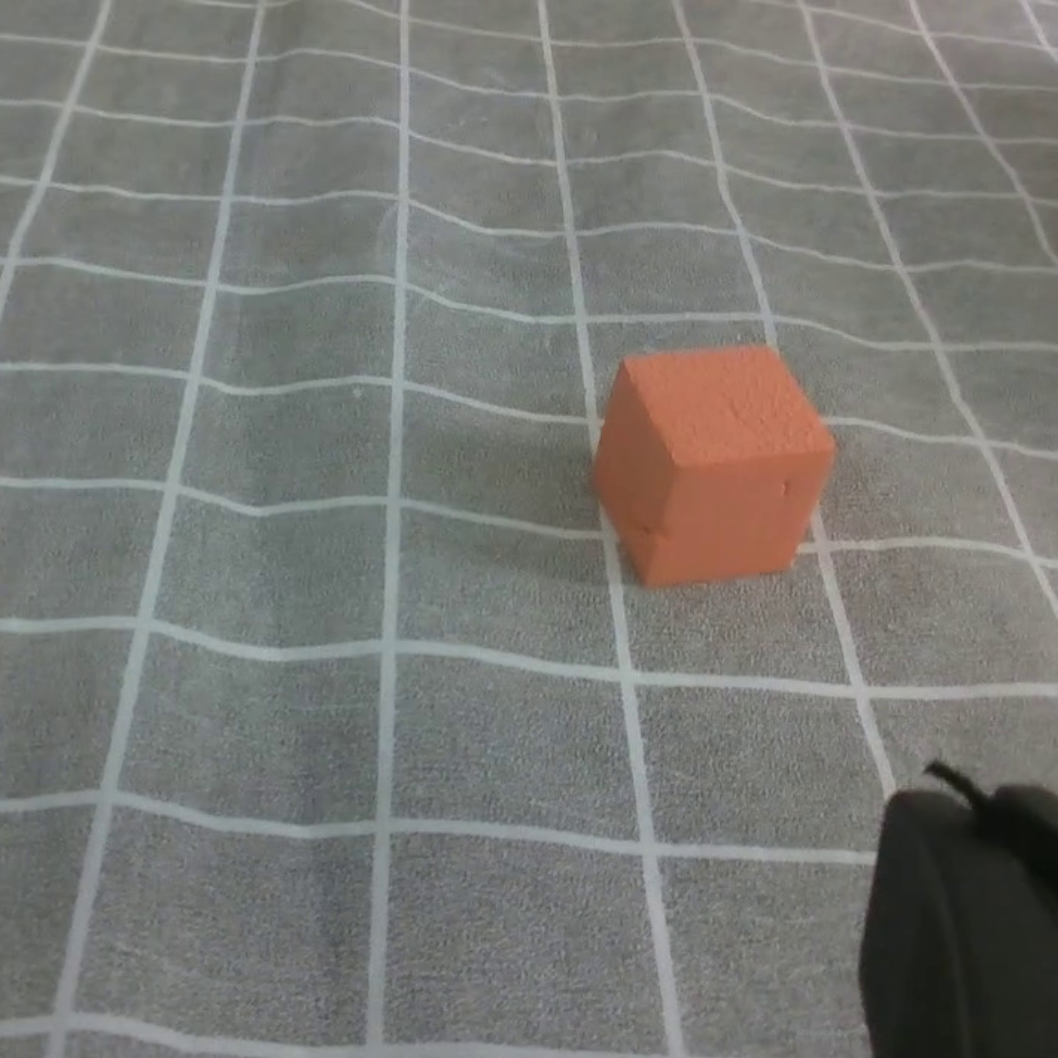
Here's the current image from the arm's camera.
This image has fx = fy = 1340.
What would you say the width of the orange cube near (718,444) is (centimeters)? Around 5.2 centimeters across.
